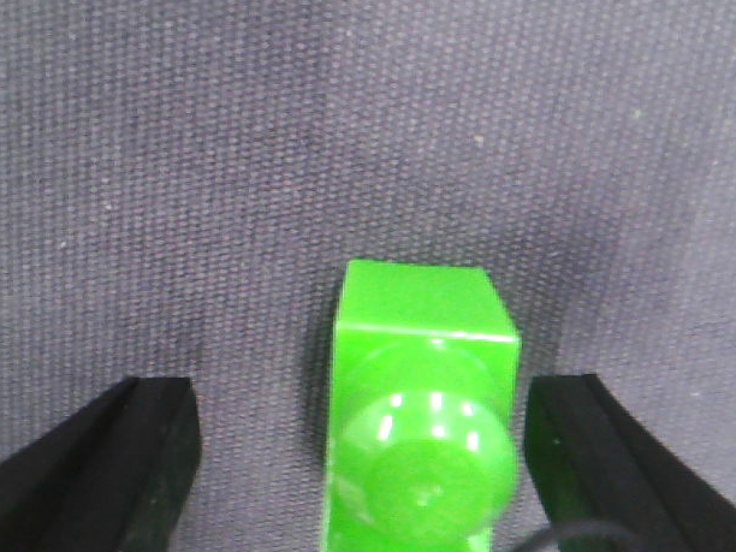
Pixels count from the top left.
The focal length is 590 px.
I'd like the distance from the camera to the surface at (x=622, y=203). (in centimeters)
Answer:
12.6 cm or so.
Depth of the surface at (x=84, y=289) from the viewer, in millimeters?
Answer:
I'd say 136 mm.
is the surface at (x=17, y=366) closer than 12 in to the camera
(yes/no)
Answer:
yes
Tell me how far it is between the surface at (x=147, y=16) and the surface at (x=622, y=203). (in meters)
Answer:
0.105 m or so.
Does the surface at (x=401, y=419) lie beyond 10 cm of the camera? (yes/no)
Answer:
no
